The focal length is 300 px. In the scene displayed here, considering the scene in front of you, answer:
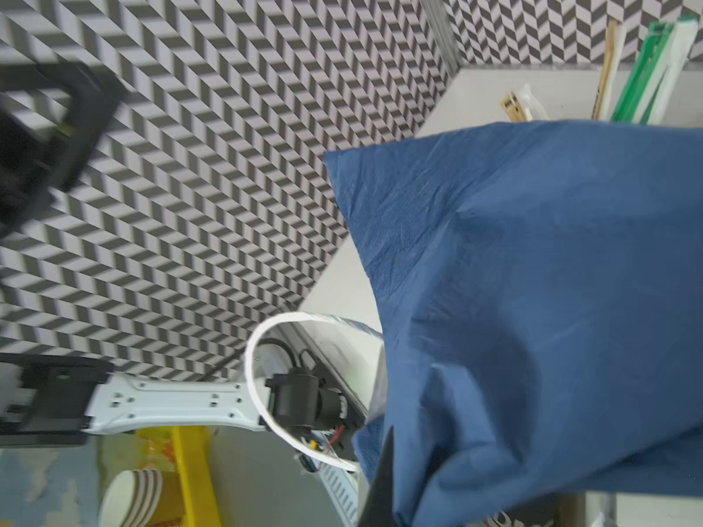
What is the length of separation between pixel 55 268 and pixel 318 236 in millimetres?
451

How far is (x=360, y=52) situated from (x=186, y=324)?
63.7cm

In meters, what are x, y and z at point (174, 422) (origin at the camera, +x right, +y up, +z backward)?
(-0.197, -0.168, -0.352)

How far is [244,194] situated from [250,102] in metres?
0.153

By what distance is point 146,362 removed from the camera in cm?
63.0

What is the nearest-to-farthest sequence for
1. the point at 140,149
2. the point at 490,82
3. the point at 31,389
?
1. the point at 31,389
2. the point at 140,149
3. the point at 490,82

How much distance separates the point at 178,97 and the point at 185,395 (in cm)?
41.1

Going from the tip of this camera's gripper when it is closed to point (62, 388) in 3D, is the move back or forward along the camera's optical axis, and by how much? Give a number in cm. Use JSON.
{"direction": "forward", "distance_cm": 22.8}

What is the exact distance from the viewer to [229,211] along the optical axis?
1.973ft

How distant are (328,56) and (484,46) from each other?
0.342m

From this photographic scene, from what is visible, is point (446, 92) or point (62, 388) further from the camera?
point (446, 92)

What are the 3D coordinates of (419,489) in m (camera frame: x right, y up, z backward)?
(0.015, -0.047, -0.064)

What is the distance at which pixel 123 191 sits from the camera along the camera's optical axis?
1.635 ft

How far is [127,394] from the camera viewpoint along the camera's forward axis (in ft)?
1.131

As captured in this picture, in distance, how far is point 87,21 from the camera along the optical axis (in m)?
0.414

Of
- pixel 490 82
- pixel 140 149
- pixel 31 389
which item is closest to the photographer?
pixel 31 389

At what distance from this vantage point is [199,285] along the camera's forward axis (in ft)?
2.055

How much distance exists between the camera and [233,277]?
2.169ft

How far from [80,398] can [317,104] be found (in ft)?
1.830

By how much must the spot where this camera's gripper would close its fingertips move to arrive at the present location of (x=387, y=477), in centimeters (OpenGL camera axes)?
(-0.6, 0.6, 2.5)

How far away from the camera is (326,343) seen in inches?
23.07

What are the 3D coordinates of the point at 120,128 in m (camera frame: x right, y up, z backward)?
(-0.333, 0.184, -0.470)

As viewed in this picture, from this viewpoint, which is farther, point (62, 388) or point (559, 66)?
point (559, 66)

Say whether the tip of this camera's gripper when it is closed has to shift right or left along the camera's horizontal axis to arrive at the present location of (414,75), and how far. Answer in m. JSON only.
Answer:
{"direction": "right", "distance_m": 0.144}

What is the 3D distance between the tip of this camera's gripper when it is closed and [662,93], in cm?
36.7

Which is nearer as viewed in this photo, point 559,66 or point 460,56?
point 559,66

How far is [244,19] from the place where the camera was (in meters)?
0.493
